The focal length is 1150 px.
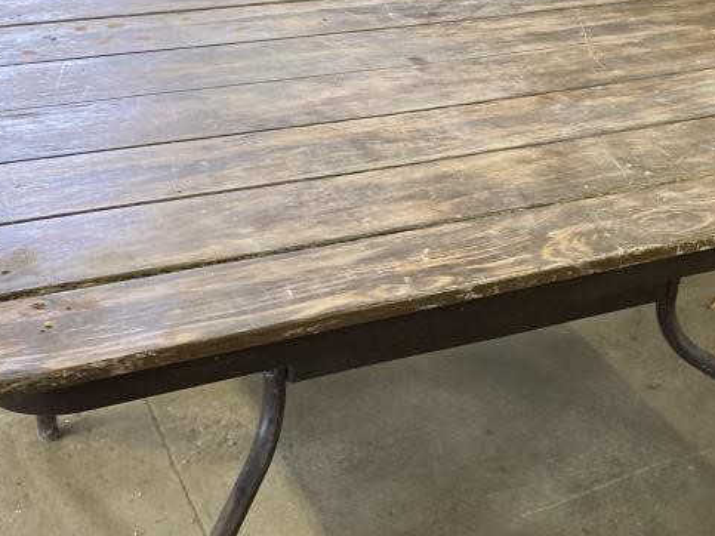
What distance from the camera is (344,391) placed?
82.4 inches

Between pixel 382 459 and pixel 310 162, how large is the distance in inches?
31.3

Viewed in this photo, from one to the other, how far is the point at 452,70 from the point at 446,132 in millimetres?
192

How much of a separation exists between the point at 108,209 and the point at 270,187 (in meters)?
0.17

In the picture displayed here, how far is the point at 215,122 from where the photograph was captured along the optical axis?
1.36 m

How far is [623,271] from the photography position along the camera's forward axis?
1.22 metres

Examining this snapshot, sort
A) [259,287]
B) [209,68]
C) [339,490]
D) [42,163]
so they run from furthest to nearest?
[339,490]
[209,68]
[42,163]
[259,287]

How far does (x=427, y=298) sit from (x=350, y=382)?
3.53 feet

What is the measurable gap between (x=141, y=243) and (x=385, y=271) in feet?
0.78

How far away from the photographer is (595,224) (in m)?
1.17

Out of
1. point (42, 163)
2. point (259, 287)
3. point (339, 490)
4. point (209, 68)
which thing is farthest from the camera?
point (339, 490)

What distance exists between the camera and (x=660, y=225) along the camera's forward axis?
1.17 meters

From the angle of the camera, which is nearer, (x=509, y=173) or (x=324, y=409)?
(x=509, y=173)

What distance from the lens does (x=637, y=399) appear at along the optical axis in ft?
6.82

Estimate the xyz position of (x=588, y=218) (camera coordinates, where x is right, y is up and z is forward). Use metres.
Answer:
(0.24, 0.05, 1.18)

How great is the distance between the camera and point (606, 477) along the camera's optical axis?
1.90 metres

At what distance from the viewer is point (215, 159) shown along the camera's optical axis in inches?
50.4

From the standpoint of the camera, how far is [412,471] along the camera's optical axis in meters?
1.91

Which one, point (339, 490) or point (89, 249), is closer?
point (89, 249)

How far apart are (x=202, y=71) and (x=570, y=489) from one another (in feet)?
2.99

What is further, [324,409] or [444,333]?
[324,409]

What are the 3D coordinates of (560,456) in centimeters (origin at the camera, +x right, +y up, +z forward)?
(35, -32, 194)

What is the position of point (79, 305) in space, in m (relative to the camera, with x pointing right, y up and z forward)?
(-0.24, -0.03, 1.04)
